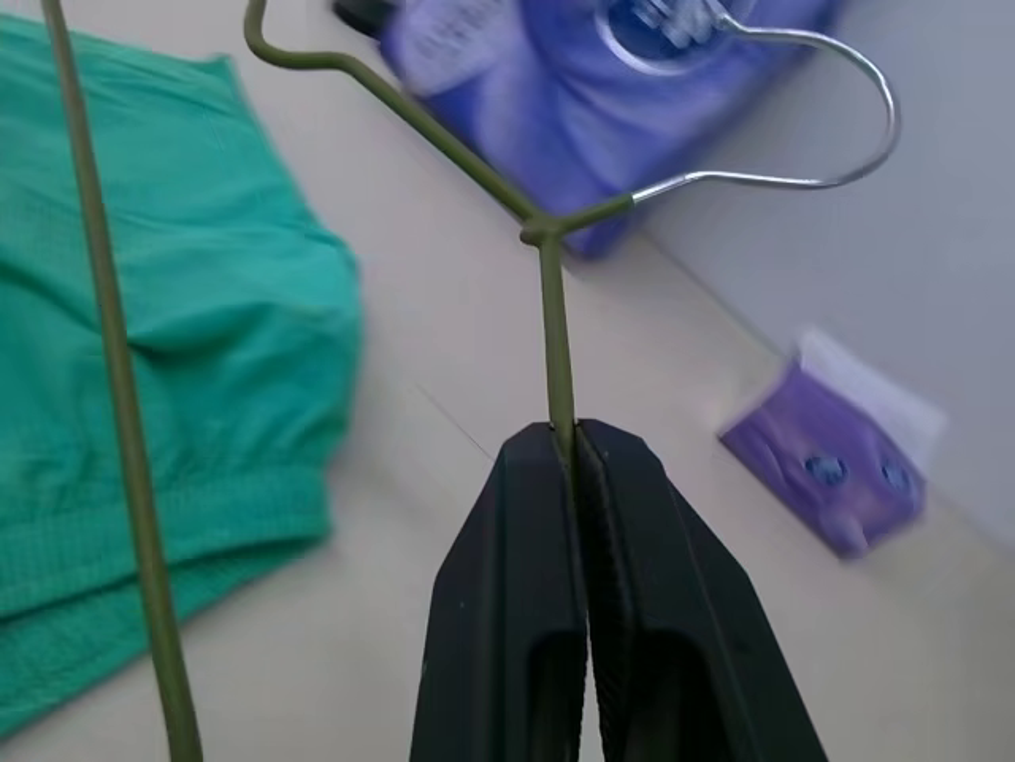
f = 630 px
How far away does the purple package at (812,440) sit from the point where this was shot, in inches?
15.7 inches

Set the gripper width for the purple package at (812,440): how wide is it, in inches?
4.4 inches

